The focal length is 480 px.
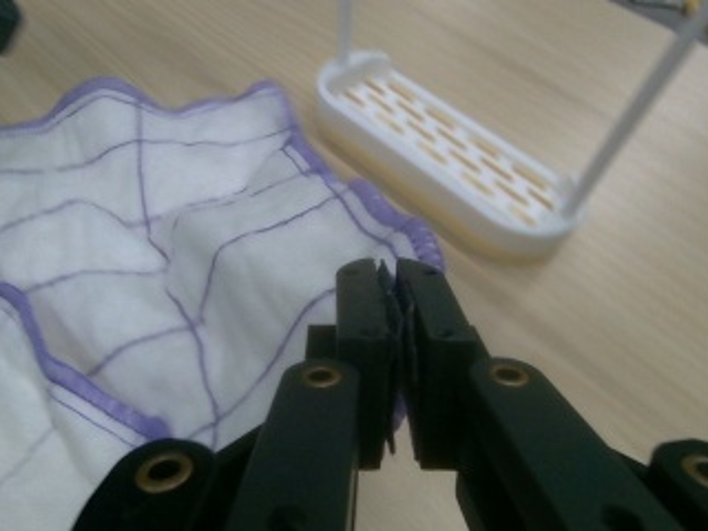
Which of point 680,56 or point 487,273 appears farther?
point 487,273

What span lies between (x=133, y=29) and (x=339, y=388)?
350mm

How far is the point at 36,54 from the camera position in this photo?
302 mm

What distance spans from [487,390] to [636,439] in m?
0.174

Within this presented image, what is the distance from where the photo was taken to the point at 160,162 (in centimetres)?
25.1

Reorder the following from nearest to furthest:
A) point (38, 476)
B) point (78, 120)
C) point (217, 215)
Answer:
1. point (38, 476)
2. point (217, 215)
3. point (78, 120)

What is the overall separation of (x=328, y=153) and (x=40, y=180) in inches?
6.00

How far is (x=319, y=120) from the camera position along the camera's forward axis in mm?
280

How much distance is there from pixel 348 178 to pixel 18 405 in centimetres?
18.3

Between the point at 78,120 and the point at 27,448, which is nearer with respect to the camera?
the point at 27,448

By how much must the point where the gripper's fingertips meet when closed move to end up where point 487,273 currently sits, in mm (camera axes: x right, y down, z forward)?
(61, -3, 128)

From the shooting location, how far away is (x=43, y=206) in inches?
9.09

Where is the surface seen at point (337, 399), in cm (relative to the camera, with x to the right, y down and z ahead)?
(-0.2, 1.8, 6.5)

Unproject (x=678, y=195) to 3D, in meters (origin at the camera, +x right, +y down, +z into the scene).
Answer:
(0.191, -0.041, 0.288)

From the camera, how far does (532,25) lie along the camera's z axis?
1.259 ft

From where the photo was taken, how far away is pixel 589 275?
0.246 m

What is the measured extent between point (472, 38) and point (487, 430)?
0.364 m

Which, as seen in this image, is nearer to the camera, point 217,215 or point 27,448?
point 27,448

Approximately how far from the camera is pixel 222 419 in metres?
0.180

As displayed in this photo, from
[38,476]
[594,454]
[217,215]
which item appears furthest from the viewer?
[217,215]

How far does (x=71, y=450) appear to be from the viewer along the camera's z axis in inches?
6.62

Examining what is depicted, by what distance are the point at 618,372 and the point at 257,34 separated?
0.308 metres

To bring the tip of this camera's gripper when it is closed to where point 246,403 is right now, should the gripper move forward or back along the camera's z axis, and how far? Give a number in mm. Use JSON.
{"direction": "forward", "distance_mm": 69}

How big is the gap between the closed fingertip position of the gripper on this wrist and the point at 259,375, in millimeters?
91

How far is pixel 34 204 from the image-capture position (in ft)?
0.761

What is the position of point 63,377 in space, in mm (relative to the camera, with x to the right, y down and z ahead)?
(-114, 44, 183)

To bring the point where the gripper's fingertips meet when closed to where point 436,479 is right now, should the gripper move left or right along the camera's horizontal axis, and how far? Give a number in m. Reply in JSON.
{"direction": "right", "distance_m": 0.026}
